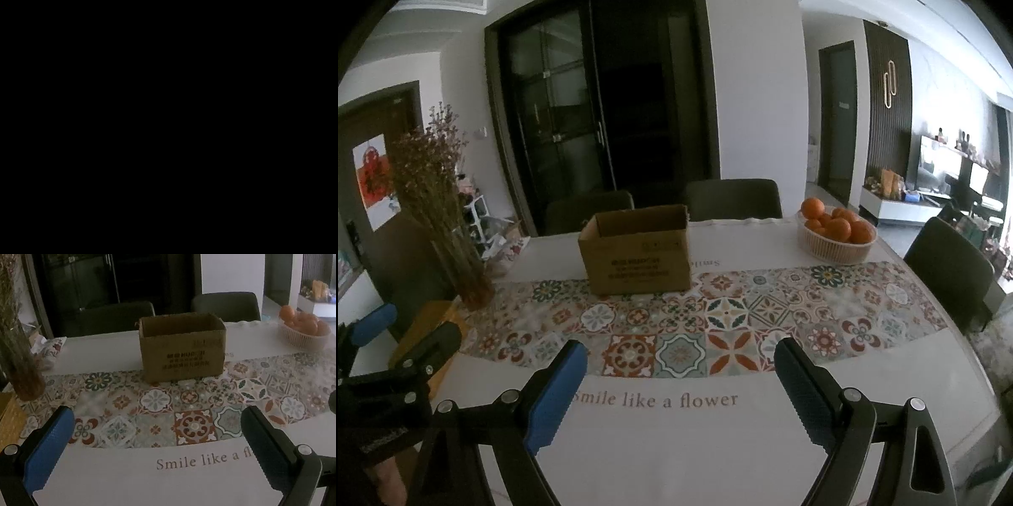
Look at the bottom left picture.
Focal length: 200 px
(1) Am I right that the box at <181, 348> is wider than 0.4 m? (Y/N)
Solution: N
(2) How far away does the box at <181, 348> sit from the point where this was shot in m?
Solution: 0.533 m
